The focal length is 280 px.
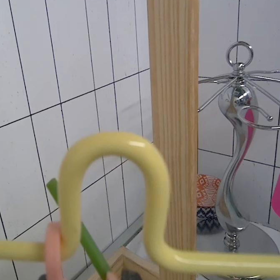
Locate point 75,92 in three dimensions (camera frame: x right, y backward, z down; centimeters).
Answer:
(-10.4, -43.7, -7.2)

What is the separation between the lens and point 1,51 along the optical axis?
319mm

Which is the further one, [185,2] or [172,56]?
[172,56]

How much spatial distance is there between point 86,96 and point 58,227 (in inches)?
15.42

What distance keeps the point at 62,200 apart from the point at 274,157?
0.597 metres

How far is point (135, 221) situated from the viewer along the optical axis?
0.638 meters

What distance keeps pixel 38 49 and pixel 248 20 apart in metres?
0.382

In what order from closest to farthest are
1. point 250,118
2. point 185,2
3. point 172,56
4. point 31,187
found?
point 185,2 → point 172,56 → point 31,187 → point 250,118

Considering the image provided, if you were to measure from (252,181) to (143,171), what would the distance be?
62.1 cm

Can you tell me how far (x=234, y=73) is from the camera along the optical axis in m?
0.417

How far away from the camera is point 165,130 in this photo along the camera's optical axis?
12.19 inches

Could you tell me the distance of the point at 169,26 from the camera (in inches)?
10.42

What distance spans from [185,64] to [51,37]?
8.25 inches

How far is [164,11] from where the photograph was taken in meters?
0.262

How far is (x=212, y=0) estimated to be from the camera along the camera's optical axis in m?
0.565

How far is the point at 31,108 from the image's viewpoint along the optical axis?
0.373 m

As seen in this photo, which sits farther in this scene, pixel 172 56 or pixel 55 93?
pixel 55 93

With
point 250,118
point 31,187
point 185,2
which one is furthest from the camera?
point 250,118

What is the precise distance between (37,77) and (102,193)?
25.5 centimetres

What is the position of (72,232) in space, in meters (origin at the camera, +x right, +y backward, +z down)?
(-0.020, -0.082, 0.025)

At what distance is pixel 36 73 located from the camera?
1.209 feet

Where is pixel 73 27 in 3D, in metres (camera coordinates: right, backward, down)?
(-0.102, -0.406, -0.160)

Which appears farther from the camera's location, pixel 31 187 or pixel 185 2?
pixel 31 187
